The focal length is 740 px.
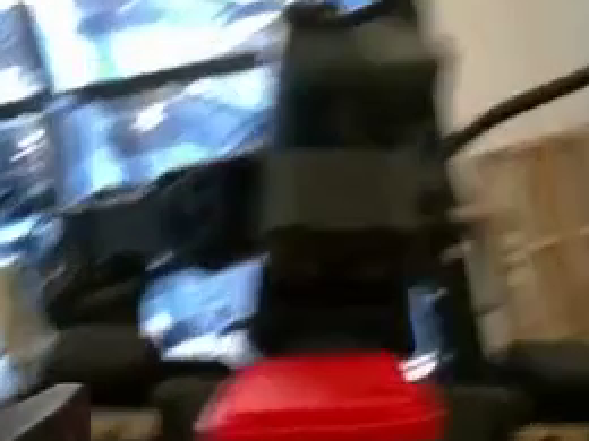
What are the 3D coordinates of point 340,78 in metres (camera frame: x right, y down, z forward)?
(0.016, -0.049, 0.262)

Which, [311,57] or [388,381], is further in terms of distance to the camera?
[311,57]

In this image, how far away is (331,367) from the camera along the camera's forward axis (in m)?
0.175

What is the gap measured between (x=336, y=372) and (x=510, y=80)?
3.463 meters

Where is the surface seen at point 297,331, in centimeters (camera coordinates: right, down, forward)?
(0.1, 3.7, 23.8)

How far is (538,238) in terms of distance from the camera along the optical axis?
12.392 feet

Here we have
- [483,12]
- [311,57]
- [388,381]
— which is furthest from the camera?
[483,12]

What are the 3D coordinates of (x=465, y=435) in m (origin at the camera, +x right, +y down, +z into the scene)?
(0.050, 0.063, 0.211)

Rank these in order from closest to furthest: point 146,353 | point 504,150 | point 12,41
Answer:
point 146,353, point 12,41, point 504,150

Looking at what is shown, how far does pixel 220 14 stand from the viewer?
3.281m

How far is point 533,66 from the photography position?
3.391m

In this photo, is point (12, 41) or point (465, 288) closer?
point (465, 288)

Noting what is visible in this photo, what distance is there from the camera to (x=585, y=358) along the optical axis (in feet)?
0.752

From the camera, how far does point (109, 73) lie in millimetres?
3168

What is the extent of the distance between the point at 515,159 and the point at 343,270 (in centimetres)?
368.6

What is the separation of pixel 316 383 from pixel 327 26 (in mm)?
165

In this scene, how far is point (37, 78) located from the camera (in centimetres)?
301.6

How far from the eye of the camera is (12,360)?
52.70 inches

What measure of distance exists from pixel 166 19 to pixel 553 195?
2.082 m

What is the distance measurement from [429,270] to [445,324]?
0.503 m

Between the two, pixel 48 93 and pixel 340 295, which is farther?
pixel 48 93

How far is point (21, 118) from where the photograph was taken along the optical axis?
301.2 cm

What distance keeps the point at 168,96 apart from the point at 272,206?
305.3cm
